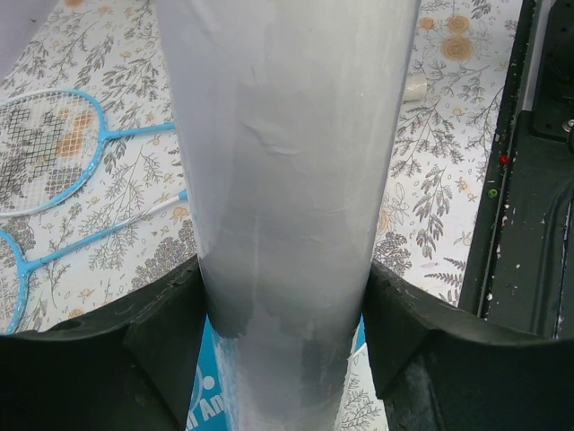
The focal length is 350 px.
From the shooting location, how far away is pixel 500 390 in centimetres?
5.4

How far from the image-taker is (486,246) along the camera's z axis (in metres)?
0.358

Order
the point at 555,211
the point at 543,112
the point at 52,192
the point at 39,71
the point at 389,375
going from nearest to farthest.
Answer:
1. the point at 389,375
2. the point at 555,211
3. the point at 543,112
4. the point at 52,192
5. the point at 39,71

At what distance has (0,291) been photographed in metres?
0.415

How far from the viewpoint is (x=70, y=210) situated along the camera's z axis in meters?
0.441

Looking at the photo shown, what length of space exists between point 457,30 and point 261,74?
0.497 m

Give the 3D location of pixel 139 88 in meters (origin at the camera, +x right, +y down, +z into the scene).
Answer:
(-0.212, -0.185, 0.494)

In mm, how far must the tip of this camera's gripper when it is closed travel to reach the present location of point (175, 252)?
284

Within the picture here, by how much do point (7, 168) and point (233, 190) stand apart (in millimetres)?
546

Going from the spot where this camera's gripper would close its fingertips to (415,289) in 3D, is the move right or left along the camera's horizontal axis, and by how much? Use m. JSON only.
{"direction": "right", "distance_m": 0.040}

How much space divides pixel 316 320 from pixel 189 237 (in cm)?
32.6

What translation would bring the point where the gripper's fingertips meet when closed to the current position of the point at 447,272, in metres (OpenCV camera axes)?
(0.165, 0.035, 0.206)

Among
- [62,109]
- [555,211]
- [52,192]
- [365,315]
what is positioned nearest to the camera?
[365,315]

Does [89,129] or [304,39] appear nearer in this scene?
[304,39]

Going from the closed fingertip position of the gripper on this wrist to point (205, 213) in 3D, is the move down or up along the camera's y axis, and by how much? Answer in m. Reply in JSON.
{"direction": "up", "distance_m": 0.021}

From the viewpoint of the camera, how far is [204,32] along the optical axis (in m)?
0.067

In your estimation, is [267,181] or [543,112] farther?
[543,112]

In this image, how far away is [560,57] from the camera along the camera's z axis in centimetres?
39.4

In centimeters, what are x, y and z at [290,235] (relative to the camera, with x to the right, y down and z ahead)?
(0.0, 0.4, 8.8)

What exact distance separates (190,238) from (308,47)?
0.364 m

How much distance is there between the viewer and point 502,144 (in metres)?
0.393

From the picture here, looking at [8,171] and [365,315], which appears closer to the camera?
[365,315]

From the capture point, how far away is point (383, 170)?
93 millimetres

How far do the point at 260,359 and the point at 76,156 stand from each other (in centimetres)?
46.6

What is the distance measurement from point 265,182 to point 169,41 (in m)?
0.037

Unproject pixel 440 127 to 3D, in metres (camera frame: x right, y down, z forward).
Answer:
(0.180, -0.108, 0.410)

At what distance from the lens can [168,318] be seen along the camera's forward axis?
0.095 metres
